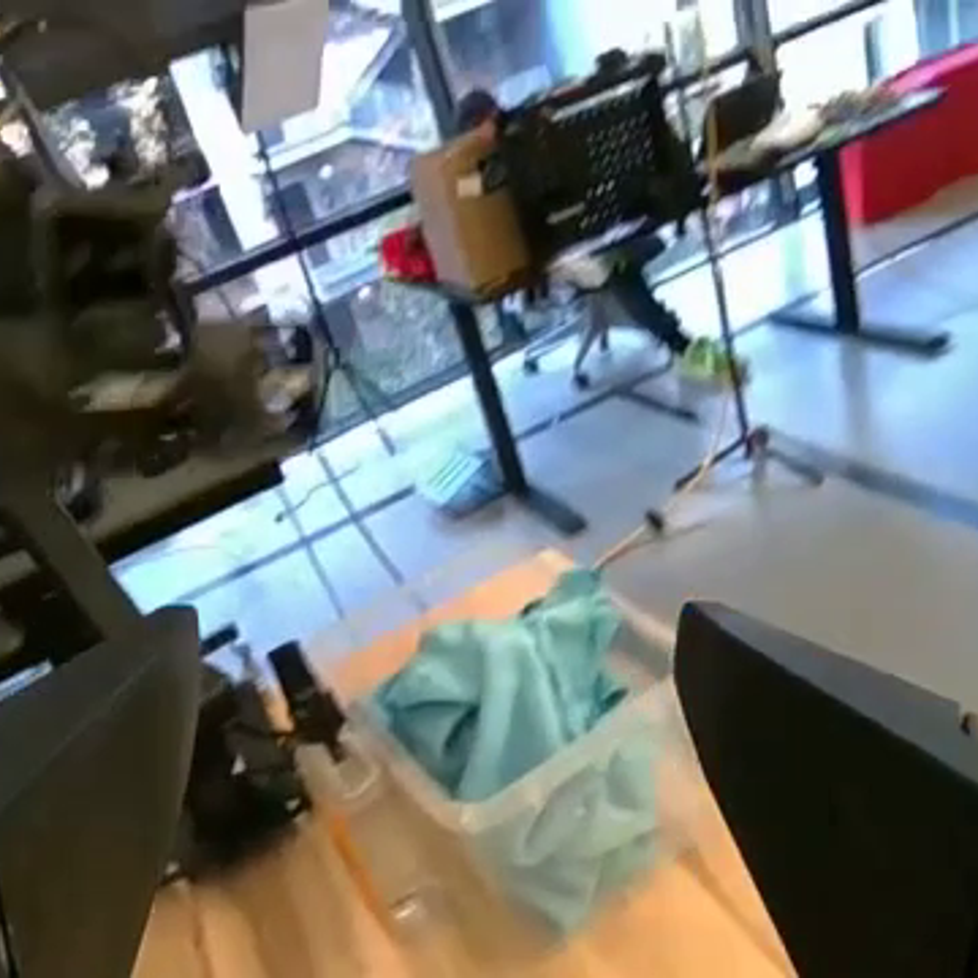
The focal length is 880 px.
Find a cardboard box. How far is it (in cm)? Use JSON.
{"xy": [468, 218], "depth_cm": 232.0}
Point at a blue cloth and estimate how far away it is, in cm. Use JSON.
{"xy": [503, 691], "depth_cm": 54.6}
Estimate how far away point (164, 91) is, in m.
3.25
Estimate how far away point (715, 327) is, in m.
3.19
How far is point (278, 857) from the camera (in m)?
0.70
